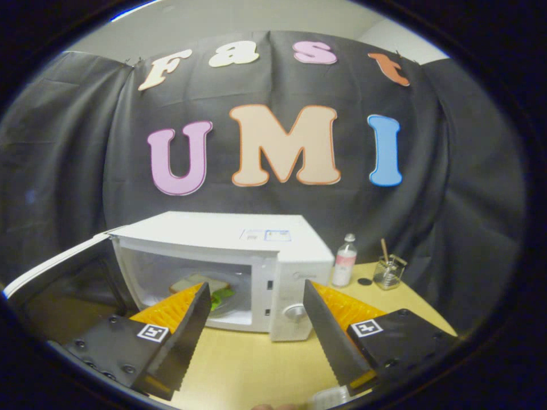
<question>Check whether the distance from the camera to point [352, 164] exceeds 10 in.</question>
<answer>yes</answer>
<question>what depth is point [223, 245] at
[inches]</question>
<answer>That's 9.9 in.</answer>
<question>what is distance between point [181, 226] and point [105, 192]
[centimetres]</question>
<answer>Around 62.2 cm.</answer>
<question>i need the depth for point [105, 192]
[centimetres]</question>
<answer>Depth: 56.2 cm.</answer>
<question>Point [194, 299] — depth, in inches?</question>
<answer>It's 4.1 in away.</answer>
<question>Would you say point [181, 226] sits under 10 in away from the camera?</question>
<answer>no</answer>
